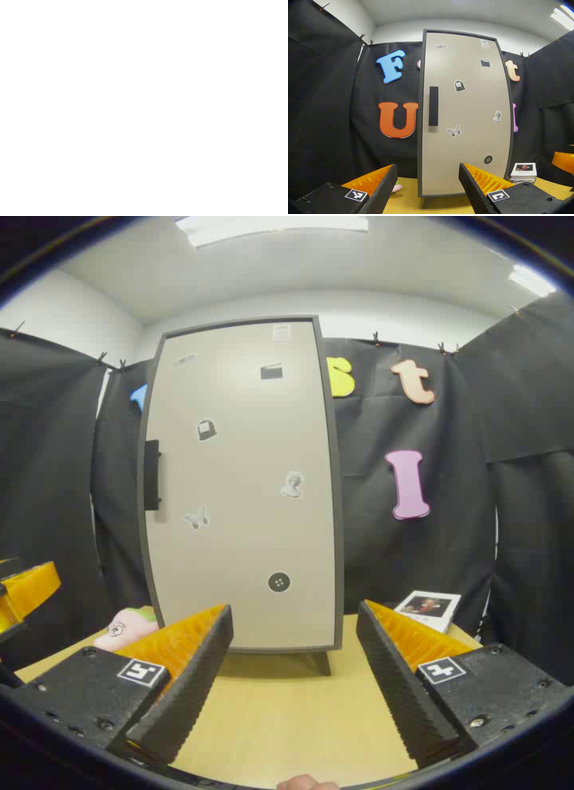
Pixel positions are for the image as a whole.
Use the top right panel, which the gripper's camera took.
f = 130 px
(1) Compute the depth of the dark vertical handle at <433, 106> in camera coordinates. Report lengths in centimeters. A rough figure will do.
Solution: 43 centimeters.
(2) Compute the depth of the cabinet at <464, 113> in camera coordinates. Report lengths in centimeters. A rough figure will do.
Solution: 44 centimeters.
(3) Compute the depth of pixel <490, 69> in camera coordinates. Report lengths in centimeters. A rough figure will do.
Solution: 48 centimeters.
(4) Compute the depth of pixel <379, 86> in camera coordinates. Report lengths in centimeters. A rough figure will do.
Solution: 95 centimeters.
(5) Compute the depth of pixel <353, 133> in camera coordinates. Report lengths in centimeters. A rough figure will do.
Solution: 81 centimeters.
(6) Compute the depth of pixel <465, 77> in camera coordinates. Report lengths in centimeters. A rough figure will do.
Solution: 47 centimeters.
